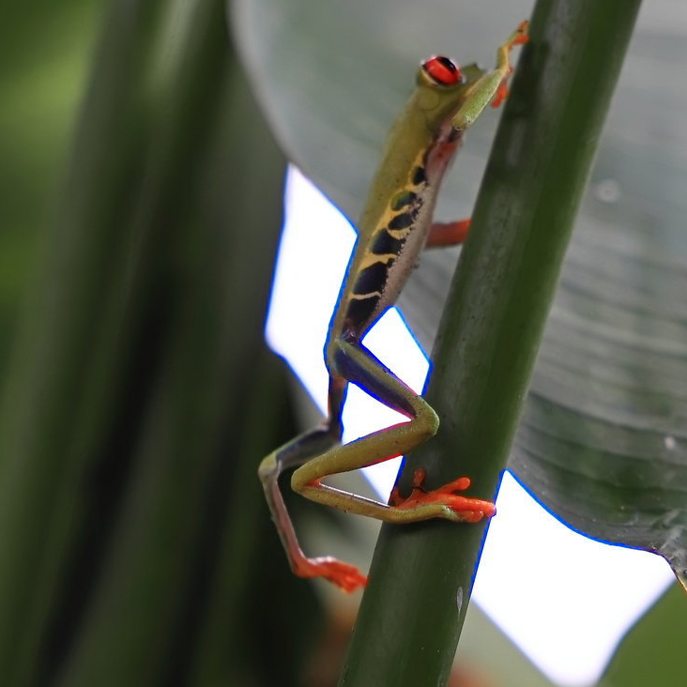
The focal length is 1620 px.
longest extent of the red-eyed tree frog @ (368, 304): 7.6 centimeters
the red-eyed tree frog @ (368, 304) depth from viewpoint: 24.0 centimeters
